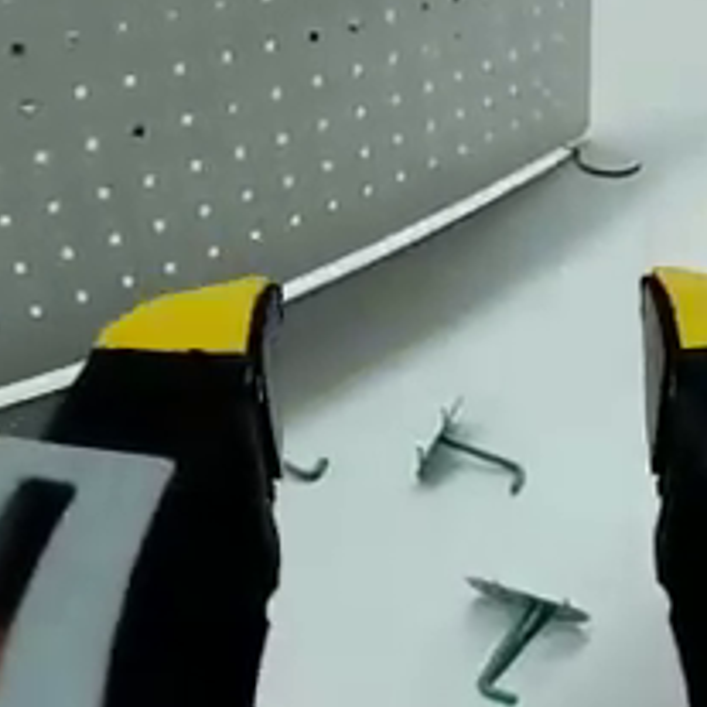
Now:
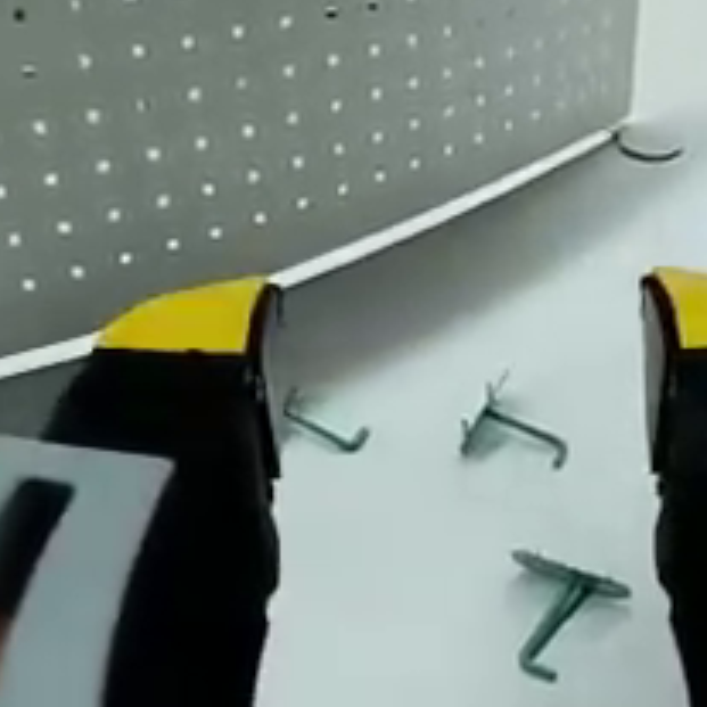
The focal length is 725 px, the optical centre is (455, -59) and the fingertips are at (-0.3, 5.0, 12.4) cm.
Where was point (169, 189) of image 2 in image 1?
[120, 227]
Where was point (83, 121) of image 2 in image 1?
[34, 162]
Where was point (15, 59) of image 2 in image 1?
out of view
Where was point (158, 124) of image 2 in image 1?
[112, 162]
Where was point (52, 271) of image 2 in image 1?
[12, 311]
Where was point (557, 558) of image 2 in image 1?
[512, 584]
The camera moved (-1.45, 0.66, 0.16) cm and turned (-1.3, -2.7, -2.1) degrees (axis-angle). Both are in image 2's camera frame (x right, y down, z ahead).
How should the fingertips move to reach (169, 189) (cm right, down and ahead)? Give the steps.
Same point in image 1: (120, 227)
Lens distortion: too large to triangulate
Depth: about 31.3 cm
Right of the camera: about -13.7 cm
Down from the camera: about 11.8 cm
From the fingertips = (right, down, depth) - fingertips = (-13.7, 11.8, 31.3) - (-0.3, 5.0, 12.4) = (-13.4, 6.8, 18.9) cm
Would closing now pinch that exact spot? no
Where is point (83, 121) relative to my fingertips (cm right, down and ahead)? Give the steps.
Same point in image 1: (34, 162)
Lens distortion: too large to triangulate
Depth: about 28.2 cm
Right of the camera: about -16.3 cm
Down from the camera: about 7.9 cm
From the fingertips = (right, down, depth) - fingertips = (-16.3, 7.9, 28.2) - (-0.3, 5.0, 12.4) = (-16.0, 2.9, 15.8) cm
Would closing now pinch that exact spot? no
